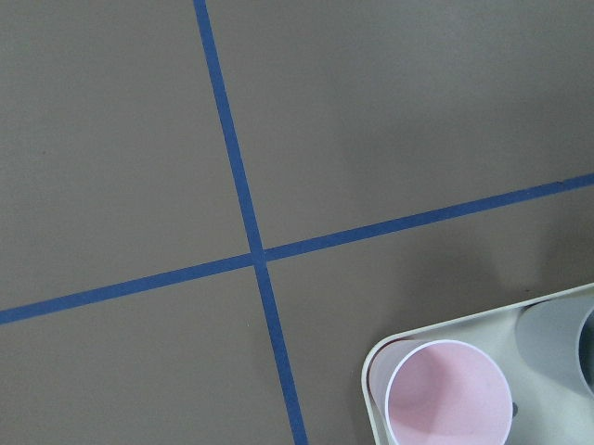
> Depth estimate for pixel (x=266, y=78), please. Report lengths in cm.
~36cm
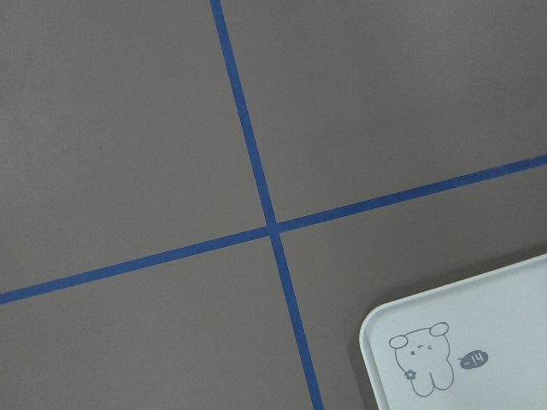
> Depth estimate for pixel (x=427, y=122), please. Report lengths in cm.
~39cm
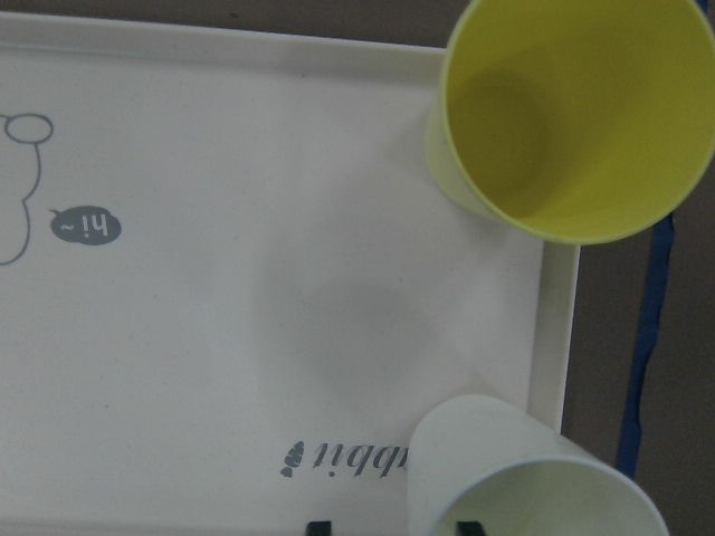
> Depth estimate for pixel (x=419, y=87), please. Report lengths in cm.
~21cm
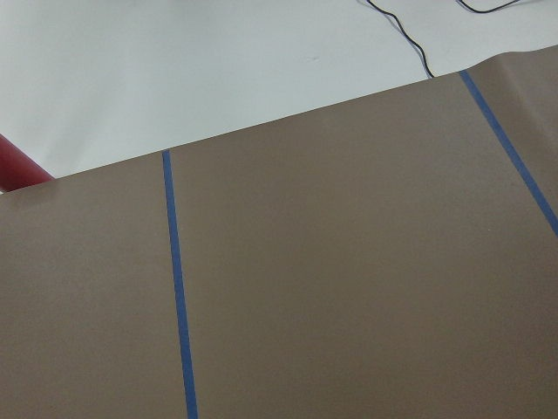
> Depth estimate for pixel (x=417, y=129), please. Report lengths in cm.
~49cm
